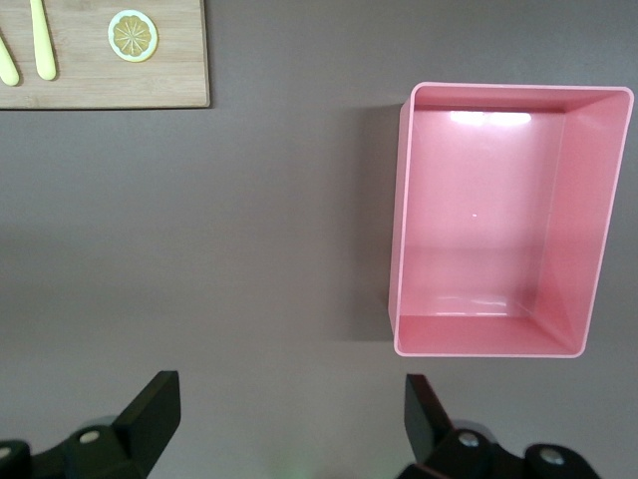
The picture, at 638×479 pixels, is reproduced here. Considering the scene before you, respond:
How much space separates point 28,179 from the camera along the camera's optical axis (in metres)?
0.523

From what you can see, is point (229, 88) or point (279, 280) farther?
point (279, 280)

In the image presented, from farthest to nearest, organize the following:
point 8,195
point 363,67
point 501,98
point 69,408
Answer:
1. point 69,408
2. point 8,195
3. point 363,67
4. point 501,98

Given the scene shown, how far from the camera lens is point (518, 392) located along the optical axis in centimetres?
60.3

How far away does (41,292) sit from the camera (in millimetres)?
561

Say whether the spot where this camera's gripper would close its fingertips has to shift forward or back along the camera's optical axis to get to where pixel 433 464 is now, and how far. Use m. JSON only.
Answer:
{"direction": "back", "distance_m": 0.071}

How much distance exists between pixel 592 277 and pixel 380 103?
34.2 centimetres

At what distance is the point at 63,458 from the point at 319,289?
1.539 ft

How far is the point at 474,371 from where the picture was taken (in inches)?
23.41

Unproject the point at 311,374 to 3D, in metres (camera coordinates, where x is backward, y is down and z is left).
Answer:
(-0.594, 0.206, 0.015)

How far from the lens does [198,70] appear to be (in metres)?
0.481

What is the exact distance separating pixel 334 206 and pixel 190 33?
281mm

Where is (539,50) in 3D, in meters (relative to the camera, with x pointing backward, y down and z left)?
(-0.490, -0.244, -0.280)

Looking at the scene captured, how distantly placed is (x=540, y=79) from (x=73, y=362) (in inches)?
30.78

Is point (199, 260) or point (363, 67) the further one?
point (199, 260)

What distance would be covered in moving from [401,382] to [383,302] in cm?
13.7

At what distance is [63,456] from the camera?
0.099 metres

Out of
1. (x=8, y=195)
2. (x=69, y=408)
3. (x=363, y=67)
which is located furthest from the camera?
(x=69, y=408)

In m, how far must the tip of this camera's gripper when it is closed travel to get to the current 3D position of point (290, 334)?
0.424

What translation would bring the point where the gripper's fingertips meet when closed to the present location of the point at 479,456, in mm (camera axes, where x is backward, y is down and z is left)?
(67, -5, -51)

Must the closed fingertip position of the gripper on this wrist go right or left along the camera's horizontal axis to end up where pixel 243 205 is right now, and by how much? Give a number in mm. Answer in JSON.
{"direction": "left", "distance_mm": 96}

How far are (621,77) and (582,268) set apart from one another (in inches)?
10.07

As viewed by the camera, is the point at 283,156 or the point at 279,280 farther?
the point at 279,280

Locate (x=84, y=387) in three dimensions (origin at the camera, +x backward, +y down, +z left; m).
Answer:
(-0.597, 0.229, 0.371)

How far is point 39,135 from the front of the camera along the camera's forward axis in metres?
0.509

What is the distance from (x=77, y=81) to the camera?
48.3 cm

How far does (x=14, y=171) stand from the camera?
520 millimetres
